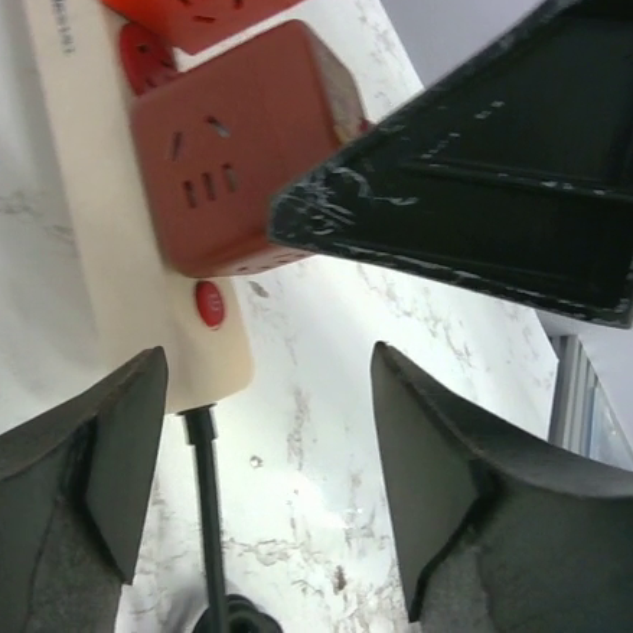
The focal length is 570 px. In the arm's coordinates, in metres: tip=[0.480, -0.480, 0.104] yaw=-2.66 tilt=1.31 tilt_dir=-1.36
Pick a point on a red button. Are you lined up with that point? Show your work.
Red button: at (211, 304)
Going straight down, the gripper lands at: (195, 373)
Offset right in the picture ≈ 0.005 m
Offset up in the picture ≈ 0.022 m
Picture right, in the arm's axes = (cos(yaw), sin(yaw)) = (cos(-2.66), sin(-2.66)) = (-0.886, -0.463)
Picture up, in the arm's axes = (-sin(yaw), cos(yaw)) = (0.463, -0.886)
Move = offset right * picture right + offset up * picture up = 0.005 * (-0.886, -0.463) + 0.022 * (0.463, -0.886) = (0.006, -0.022) m
New position = tip + move = (0.480, -0.480) + (0.006, -0.022) = (0.486, -0.502) m
Distance to move = sqrt(0.006^2 + (-0.022)^2) = 0.023 m
Lined up (within 0.02 m)? 0.023 >= 0.02, so no
